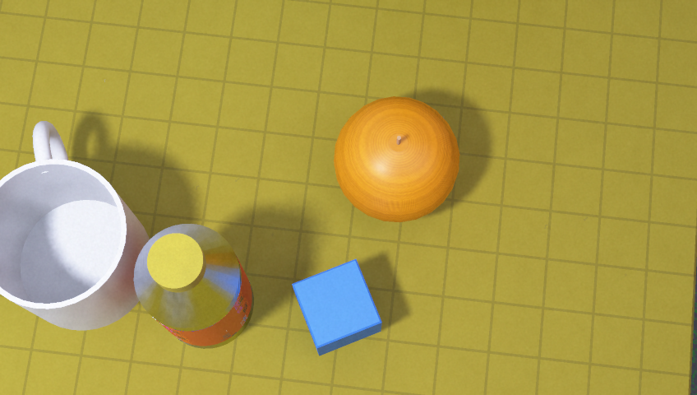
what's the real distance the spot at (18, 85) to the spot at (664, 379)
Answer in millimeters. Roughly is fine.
Approximately 470 millimeters.
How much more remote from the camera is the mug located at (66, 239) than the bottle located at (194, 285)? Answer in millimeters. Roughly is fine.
That's about 134 millimeters.
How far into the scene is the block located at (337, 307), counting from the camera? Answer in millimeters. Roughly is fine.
Its depth is about 714 millimeters.
